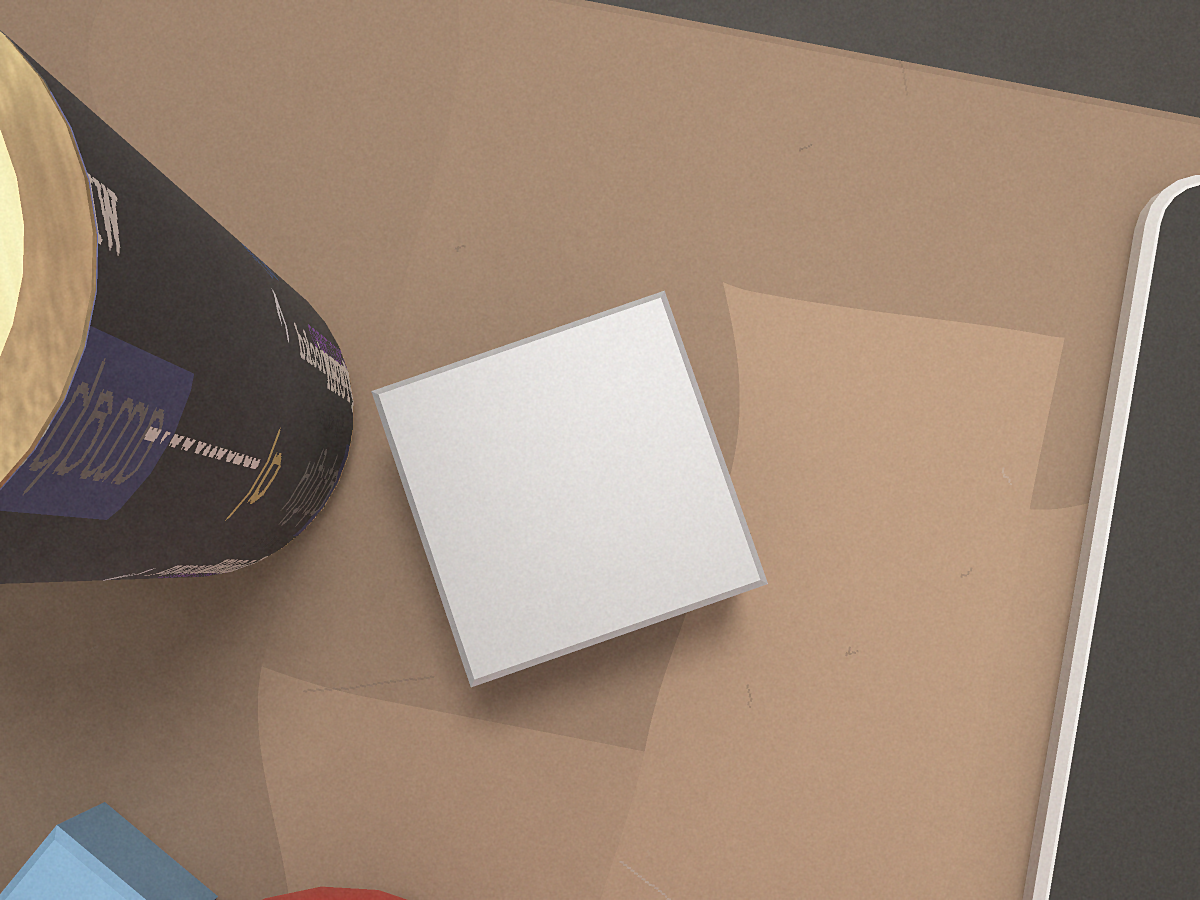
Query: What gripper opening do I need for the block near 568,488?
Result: I'd estimate 43 millimeters.
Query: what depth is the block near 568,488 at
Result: Roughly 205 millimeters from the viewpoint.
